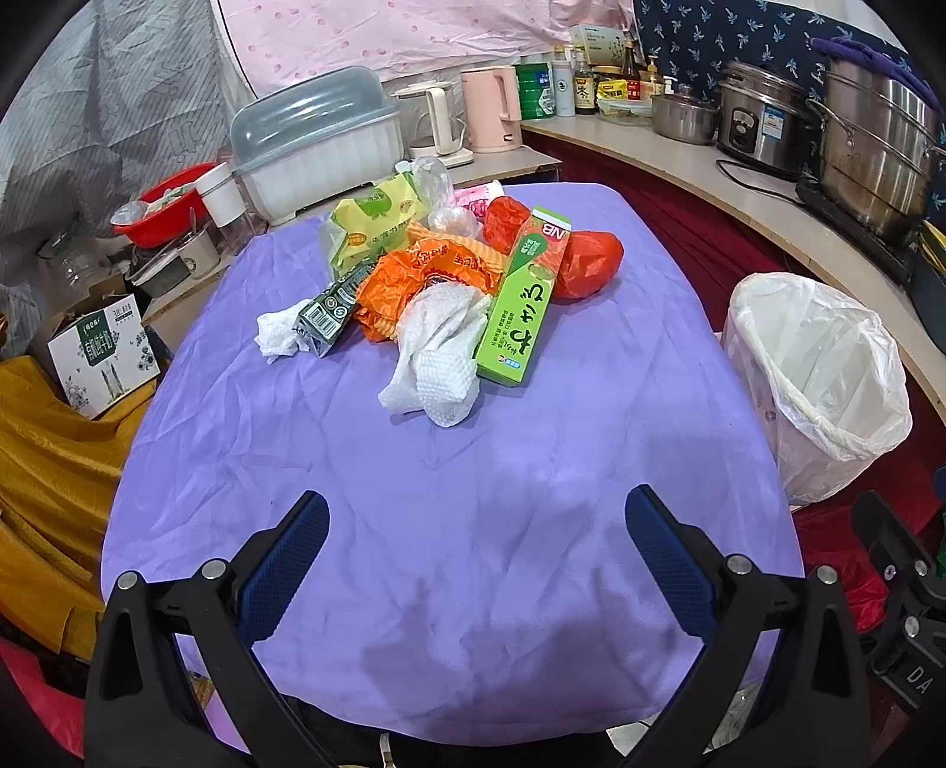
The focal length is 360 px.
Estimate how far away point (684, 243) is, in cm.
61.8
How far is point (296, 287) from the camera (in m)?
0.43
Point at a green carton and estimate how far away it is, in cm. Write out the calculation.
Location: (507, 345)
Endpoints: (500, 288), (547, 305)
Size in the image = √((547 - 500)² + (305 - 288)²) = 50 px
Real size ≈ 4.0 cm
Depth = focal length · real size / size in the image = 360 · 4.0 / 50 = 28.8 cm
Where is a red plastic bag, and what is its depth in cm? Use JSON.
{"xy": [592, 254], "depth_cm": 30.8}
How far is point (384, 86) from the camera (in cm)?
72.2
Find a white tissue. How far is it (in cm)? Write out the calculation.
Location: (441, 326)
Endpoints: (398, 341), (474, 361)
Size in the image = √((474 - 398)² + (361 - 341)²) = 79 px
Real size ≈ 5.8 cm
Depth = focal length · real size / size in the image = 360 · 5.8 / 79 = 26.4 cm
